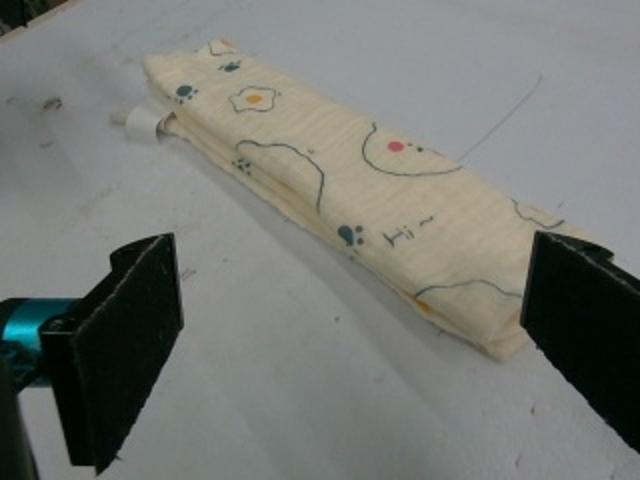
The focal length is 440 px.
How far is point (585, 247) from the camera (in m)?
0.086
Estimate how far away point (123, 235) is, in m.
0.250
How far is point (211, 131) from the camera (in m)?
0.260
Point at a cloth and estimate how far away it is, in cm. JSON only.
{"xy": [395, 205], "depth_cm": 19.6}
